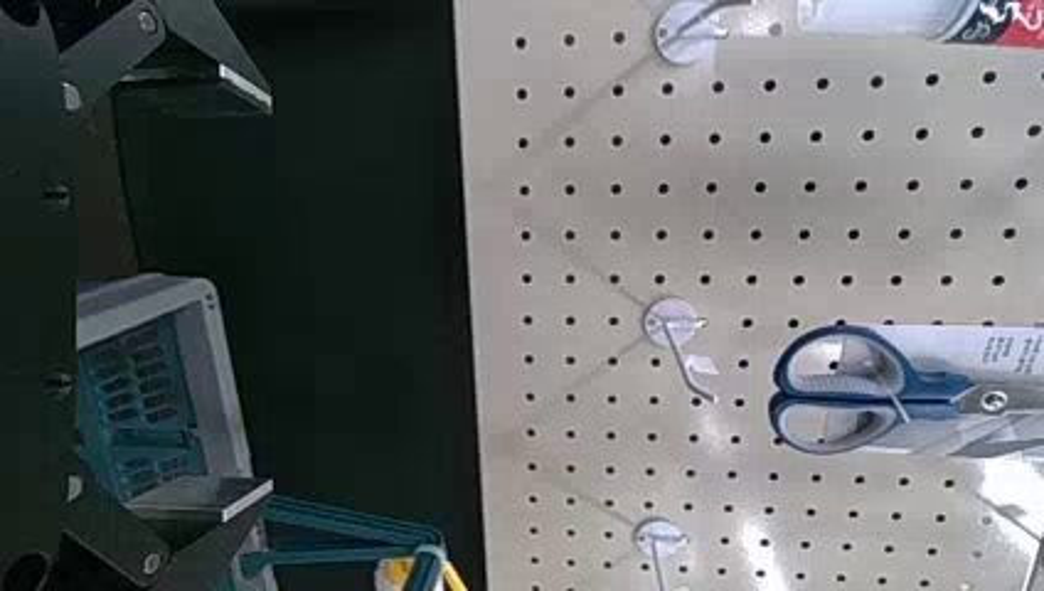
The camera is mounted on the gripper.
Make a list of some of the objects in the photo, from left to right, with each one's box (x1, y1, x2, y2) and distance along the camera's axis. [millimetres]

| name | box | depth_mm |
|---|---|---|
| teal plastic basket | [76, 315, 207, 502] | 288 |
| white pegboard | [458, 0, 1044, 591] | 338 |
| metal pegboard hook | [633, 517, 689, 591] | 398 |
| metal pegboard hook | [643, 298, 719, 404] | 349 |
| metal pegboard hook | [652, 0, 756, 66] | 300 |
| blue scissors | [771, 325, 1044, 456] | 256 |

